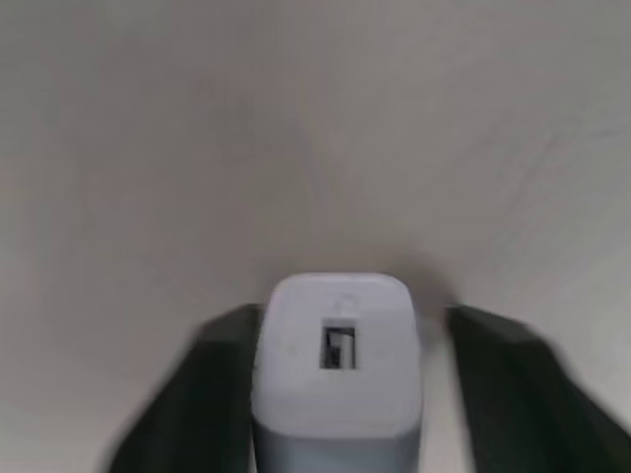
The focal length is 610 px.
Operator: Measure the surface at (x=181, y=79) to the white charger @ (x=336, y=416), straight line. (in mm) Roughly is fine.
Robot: 51
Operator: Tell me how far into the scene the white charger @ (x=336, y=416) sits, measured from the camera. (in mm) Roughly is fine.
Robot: 82
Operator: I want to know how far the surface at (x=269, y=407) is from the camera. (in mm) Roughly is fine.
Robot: 84
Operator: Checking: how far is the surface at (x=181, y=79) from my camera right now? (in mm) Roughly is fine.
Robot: 85
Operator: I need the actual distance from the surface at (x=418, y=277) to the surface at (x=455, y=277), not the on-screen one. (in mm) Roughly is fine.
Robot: 6
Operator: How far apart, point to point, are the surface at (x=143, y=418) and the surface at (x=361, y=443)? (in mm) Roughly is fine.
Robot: 29
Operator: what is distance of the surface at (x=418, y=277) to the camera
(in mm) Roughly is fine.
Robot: 96
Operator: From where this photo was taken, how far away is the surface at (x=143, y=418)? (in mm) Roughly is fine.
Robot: 72
